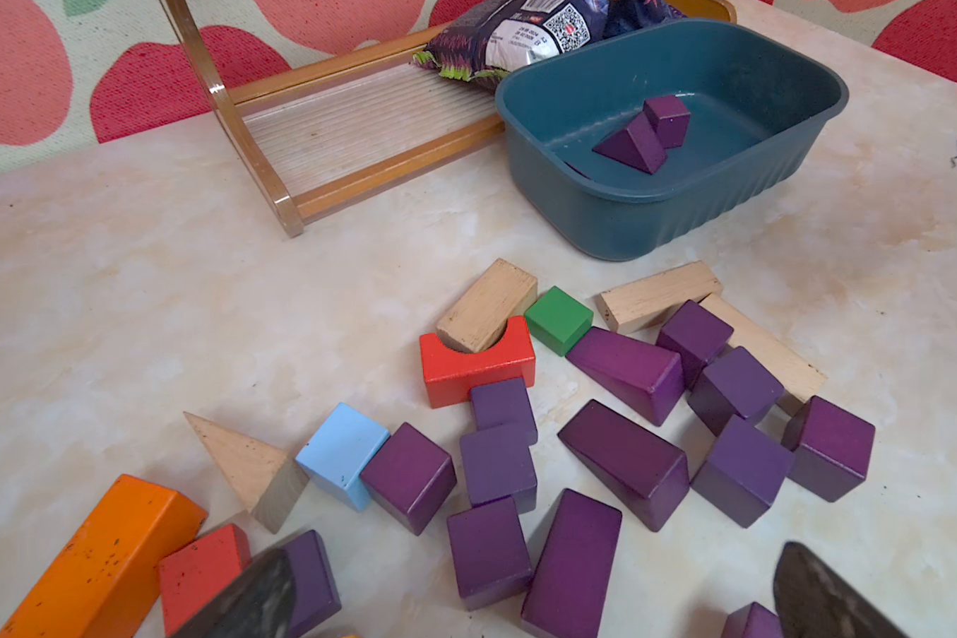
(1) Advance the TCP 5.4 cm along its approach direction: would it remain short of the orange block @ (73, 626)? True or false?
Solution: False.
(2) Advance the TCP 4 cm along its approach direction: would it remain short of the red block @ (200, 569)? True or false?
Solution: True.
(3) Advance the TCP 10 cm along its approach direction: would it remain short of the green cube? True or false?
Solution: True.
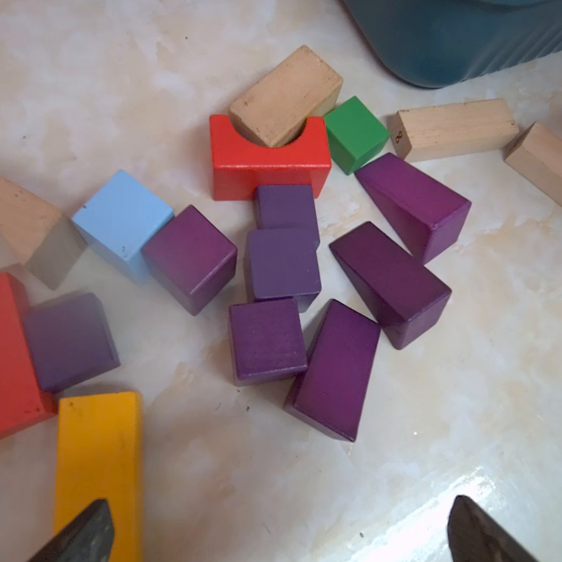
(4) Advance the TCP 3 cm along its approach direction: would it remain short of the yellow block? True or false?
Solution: True.
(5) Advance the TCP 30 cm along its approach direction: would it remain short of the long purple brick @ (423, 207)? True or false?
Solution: False.
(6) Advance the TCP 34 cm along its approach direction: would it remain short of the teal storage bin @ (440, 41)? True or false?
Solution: False.
